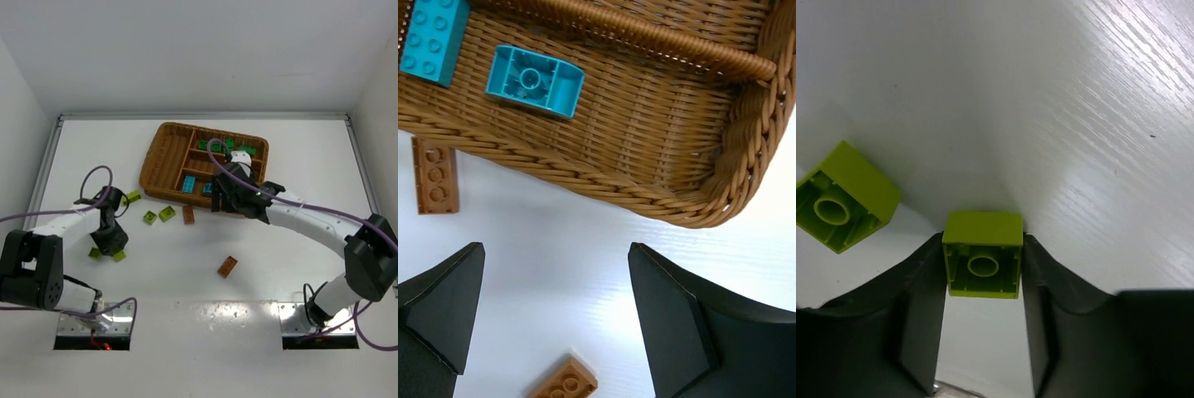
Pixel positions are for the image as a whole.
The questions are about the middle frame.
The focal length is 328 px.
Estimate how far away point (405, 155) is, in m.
0.273
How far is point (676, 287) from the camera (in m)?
0.093
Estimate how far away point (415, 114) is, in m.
0.208
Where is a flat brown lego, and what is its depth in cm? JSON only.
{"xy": [435, 173], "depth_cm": 26.6}
